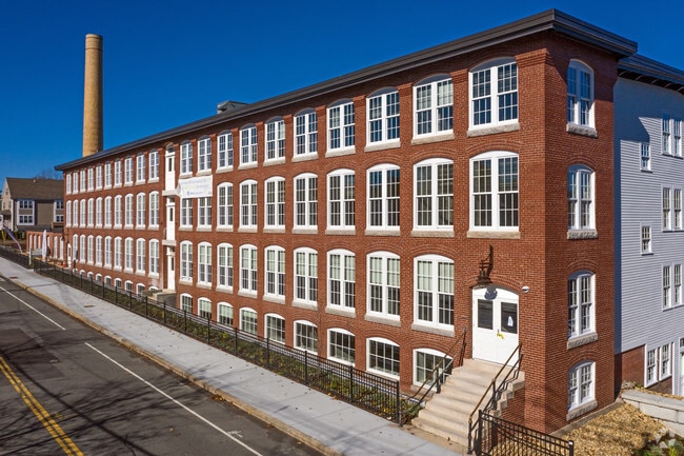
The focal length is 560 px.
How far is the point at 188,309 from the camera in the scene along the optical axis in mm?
35812

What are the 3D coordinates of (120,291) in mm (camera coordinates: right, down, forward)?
(-17516, 4993, 44000)

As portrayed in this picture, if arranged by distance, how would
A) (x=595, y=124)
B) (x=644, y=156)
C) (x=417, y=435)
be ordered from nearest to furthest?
(x=417, y=435) < (x=595, y=124) < (x=644, y=156)

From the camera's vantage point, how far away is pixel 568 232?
1777 cm

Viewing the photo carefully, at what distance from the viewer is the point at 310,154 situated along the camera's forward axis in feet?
84.6

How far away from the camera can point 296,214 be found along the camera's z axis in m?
26.8

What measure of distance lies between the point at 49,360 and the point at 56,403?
656 centimetres

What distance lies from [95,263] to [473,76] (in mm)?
43662

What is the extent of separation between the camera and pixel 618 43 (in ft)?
61.2

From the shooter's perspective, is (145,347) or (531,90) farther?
(145,347)

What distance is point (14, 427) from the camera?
54.0 ft

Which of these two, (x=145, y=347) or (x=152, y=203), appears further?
(x=152, y=203)

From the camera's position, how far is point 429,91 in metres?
20.4

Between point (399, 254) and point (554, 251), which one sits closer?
point (554, 251)

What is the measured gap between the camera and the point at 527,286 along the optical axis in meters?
17.2

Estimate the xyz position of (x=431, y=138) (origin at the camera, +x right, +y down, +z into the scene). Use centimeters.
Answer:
(326, -324, 2016)

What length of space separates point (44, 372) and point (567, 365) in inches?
784

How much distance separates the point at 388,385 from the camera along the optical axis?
1811 centimetres

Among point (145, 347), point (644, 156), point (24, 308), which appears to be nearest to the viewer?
point (644, 156)

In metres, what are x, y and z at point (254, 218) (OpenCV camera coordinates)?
(-4.74, -0.51, 30.03)

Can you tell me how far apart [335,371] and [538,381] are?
8950 millimetres

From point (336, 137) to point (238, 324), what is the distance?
12559 millimetres

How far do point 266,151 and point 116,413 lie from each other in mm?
15169
